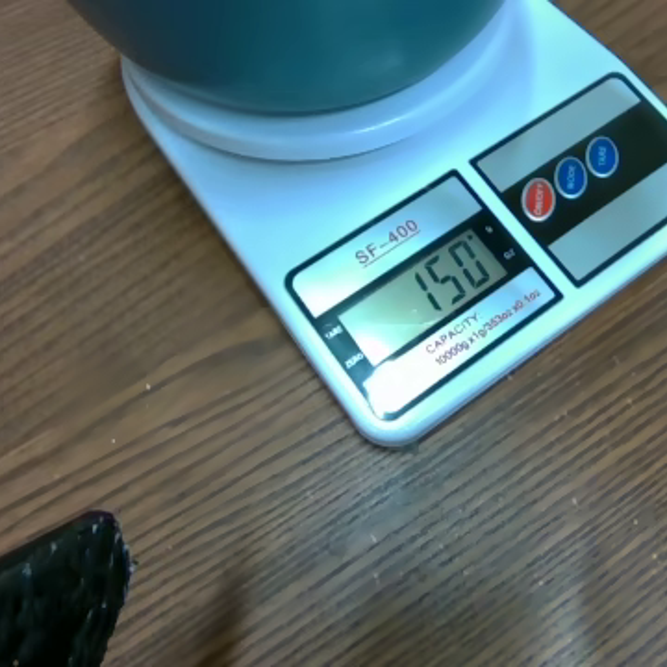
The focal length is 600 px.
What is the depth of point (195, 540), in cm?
17.2
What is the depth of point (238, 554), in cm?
17.0
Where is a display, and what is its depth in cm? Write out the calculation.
Pixel: (449, 276)
Endpoints: (355, 339), (488, 249)
Size in pixels = sqrt((488 - 355)^2 + (339 - 249)^2) = 161 px
Actual size ≈ 5.0 cm
Depth = focal length * actual size / size in pixels = 600 * 5.0 / 161 = 18.6 cm
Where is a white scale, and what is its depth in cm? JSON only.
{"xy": [438, 215], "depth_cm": 19.1}
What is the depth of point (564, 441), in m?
0.18
